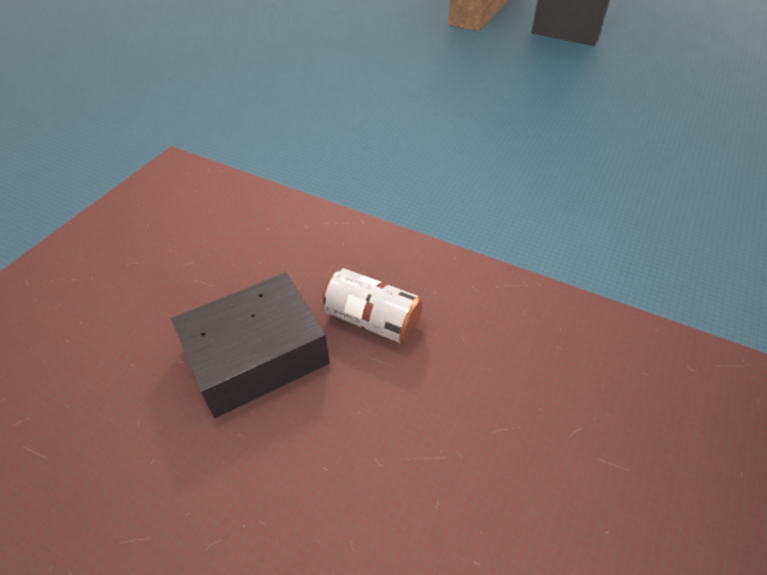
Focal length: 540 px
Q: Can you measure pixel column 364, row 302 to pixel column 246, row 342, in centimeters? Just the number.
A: 15.6
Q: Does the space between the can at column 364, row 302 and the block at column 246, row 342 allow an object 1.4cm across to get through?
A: yes
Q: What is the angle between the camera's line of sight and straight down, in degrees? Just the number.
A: 41
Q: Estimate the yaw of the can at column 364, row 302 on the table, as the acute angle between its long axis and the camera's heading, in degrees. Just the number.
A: 62
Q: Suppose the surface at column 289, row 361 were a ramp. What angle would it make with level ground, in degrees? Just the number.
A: 90
